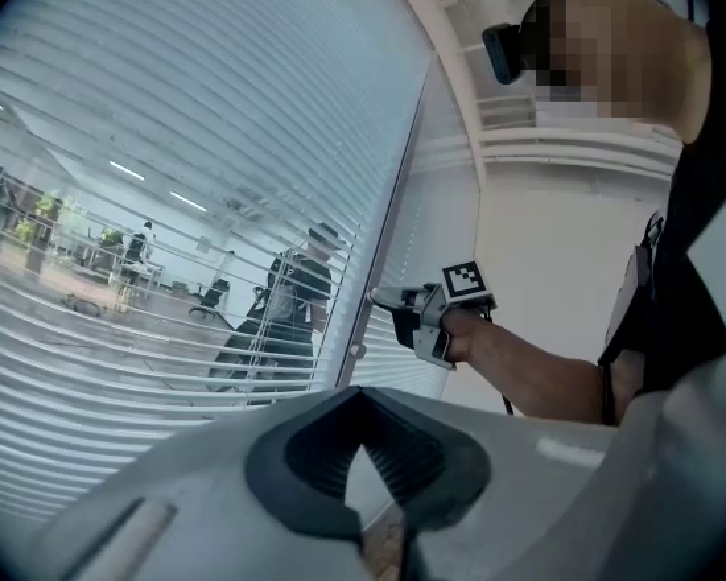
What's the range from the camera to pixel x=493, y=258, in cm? 127.2 centimetres
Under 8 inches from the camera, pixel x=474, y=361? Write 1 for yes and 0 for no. 0
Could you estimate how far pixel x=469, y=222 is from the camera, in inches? 43.6 inches
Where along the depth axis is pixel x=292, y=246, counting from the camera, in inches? 10.9 inches
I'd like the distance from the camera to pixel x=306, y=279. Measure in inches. 12.0 inches
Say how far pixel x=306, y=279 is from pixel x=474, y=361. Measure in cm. 27.8 centimetres
